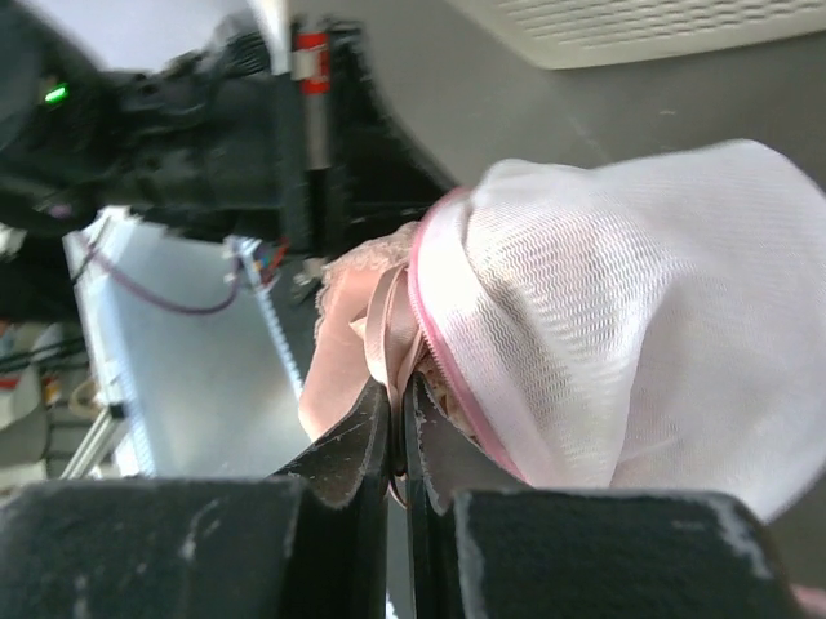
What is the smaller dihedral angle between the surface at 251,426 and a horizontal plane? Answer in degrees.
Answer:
about 0°
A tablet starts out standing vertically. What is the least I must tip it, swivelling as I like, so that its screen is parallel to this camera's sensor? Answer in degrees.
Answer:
about 51°
